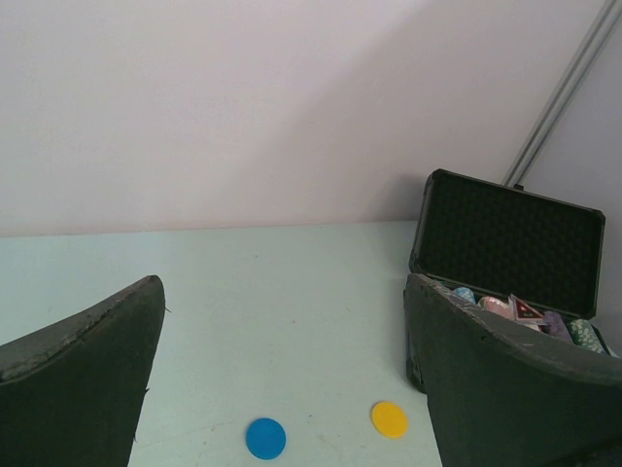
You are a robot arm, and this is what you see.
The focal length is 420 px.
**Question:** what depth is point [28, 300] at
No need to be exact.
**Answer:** 588 mm

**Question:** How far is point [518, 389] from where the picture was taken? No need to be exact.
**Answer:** 78 mm

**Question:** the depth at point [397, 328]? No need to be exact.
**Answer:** 713 mm

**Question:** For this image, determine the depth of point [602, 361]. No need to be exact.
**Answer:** 76 mm

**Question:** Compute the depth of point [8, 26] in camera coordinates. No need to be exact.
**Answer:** 503 mm

